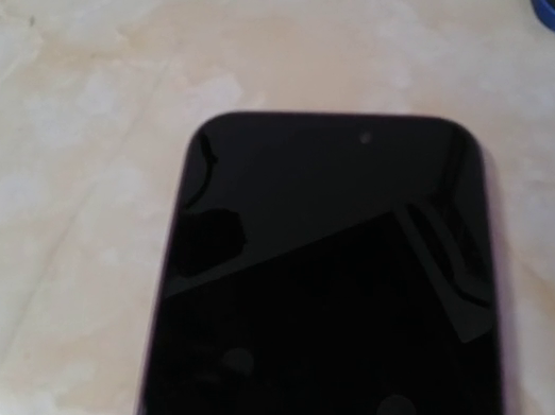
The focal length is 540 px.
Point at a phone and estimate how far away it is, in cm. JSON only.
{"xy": [324, 328], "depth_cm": 10.4}
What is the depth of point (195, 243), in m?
0.117
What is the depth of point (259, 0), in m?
0.173
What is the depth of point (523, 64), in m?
0.155
